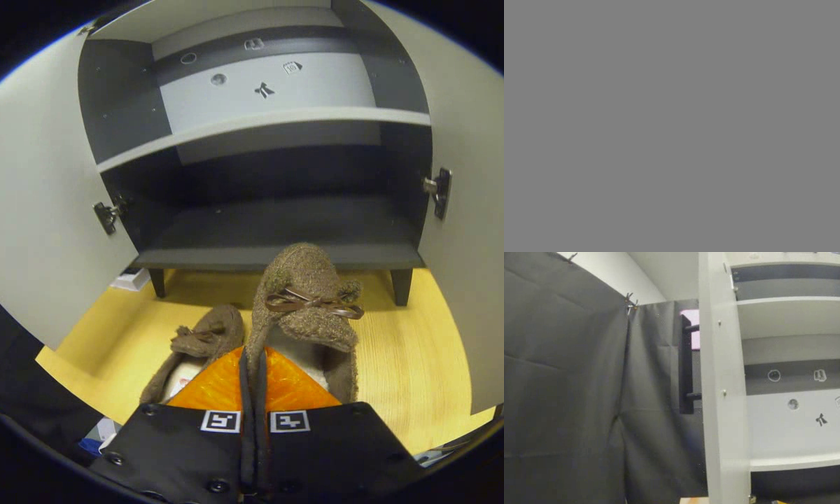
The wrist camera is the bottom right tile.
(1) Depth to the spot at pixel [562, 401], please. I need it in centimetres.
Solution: Approx. 83.8 centimetres
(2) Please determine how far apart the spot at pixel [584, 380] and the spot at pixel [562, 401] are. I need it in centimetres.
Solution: Approx. 17.9 centimetres
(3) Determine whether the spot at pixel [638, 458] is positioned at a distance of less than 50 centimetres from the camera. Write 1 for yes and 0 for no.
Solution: 0
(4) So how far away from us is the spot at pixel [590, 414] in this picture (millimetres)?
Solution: Approx. 930 millimetres
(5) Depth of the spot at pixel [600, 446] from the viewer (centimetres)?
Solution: Approx. 87.5 centimetres
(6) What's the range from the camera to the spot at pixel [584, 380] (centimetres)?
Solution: Approx. 97.7 centimetres
